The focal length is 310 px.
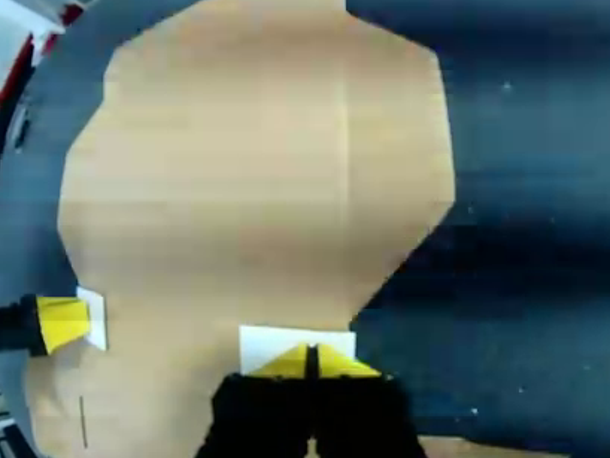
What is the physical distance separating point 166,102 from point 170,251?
0.087 meters

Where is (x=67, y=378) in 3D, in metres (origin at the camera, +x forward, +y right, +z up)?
(0.172, -0.187, -0.118)

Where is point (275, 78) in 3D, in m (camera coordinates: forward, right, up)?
(0.128, -0.013, 0.067)

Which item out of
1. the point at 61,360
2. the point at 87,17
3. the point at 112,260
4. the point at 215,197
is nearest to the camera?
the point at 215,197

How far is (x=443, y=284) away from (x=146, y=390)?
152 millimetres

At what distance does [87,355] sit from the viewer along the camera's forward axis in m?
0.161

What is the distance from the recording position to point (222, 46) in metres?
0.146

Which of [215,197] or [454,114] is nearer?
[454,114]

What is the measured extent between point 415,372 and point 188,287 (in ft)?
0.324

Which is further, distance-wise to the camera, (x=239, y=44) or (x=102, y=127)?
(x=102, y=127)

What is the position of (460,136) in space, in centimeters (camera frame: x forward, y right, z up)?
(9.7, 5.4, 3.2)

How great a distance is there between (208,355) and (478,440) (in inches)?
4.41

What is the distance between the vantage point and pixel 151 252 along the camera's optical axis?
143 mm

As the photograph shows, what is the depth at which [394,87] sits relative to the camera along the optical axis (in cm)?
10.6

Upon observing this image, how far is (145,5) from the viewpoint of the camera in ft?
0.704

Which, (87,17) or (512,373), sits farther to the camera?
(87,17)

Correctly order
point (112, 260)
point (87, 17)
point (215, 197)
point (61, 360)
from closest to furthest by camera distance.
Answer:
point (215, 197) → point (112, 260) → point (61, 360) → point (87, 17)

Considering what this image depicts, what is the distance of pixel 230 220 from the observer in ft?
0.412

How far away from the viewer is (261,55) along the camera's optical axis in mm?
134

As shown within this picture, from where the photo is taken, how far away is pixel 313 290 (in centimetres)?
10.8

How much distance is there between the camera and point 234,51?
14.2 cm

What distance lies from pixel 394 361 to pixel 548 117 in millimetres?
105

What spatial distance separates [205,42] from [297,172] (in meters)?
0.110
